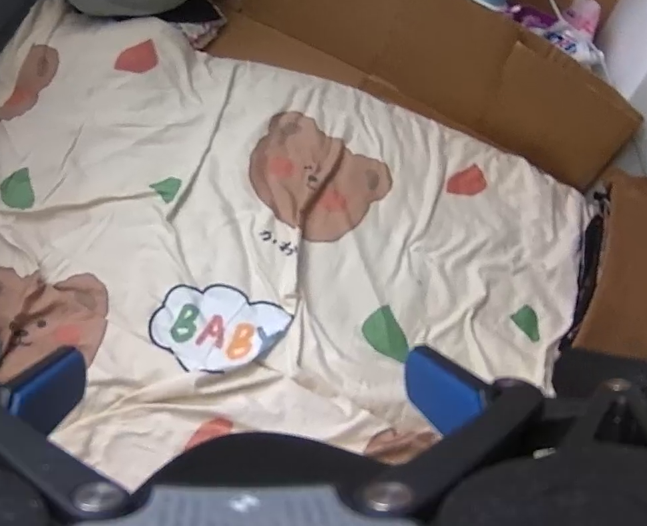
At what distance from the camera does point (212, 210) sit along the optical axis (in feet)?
2.091

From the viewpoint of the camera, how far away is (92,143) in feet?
2.122

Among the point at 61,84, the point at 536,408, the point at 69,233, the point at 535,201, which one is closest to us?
the point at 536,408

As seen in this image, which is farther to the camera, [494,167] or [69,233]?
[494,167]

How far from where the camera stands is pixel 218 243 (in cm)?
61.6

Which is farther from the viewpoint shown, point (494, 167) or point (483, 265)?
point (494, 167)

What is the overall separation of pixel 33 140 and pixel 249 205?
0.349 meters

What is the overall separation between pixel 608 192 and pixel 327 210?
44.9 centimetres

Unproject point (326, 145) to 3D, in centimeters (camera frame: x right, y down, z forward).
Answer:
(0.7, -17.6, 72.7)

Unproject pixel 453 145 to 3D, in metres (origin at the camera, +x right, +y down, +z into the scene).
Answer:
(0.222, -0.192, 0.787)

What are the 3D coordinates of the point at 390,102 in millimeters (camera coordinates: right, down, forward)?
(125, -283, 839)

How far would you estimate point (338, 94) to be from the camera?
2.600 feet

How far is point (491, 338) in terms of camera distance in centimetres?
63.1

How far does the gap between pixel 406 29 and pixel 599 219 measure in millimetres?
454

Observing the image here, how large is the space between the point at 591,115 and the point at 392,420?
21.49 inches

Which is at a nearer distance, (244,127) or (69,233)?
(69,233)

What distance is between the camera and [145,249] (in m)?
0.591

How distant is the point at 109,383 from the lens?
501mm

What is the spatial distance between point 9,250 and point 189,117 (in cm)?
33.6

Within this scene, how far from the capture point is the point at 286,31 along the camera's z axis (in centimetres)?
88.7

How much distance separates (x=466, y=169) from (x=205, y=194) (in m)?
0.418

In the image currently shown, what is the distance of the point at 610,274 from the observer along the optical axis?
58.7cm

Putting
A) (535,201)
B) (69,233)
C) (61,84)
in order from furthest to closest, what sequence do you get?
(535,201), (61,84), (69,233)
